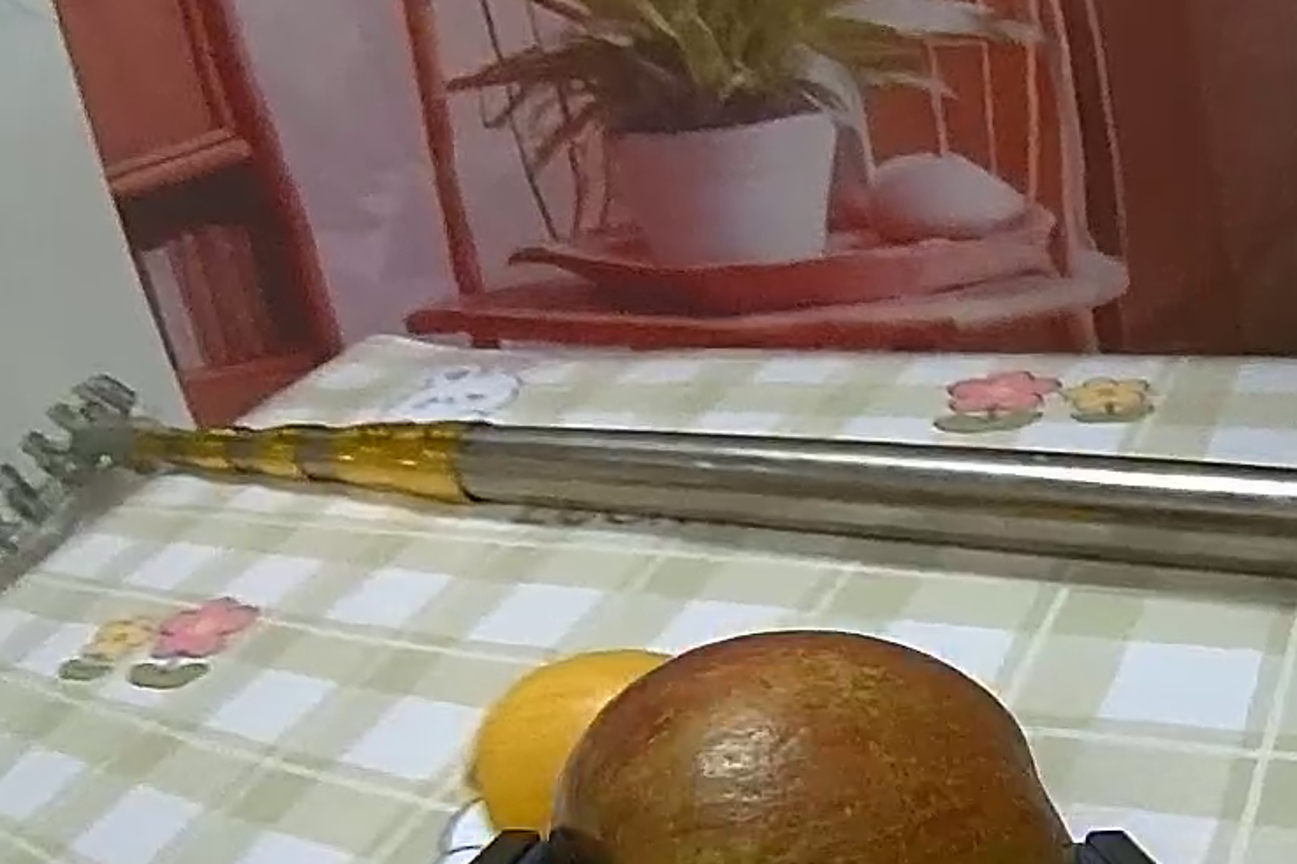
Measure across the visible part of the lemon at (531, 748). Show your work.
Actual size: about 4.3 cm
Endpoints: (487, 812), (600, 650)
Apparent size = sqrt((600 - 487)^2 + (812 - 650)^2) = 198 px
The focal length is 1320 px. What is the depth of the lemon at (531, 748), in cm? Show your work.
Distance from the camera = focal length * actual size / apparent size = 1320 * 4.3 / 198 = 28.7 cm
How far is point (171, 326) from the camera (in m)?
0.94
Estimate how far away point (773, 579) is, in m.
0.40
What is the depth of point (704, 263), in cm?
77.4
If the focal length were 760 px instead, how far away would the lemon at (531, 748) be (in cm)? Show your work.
Distance from the camera = focal length * actual size / apparent size = 760 * 4.3 / 198 = 16.5 cm
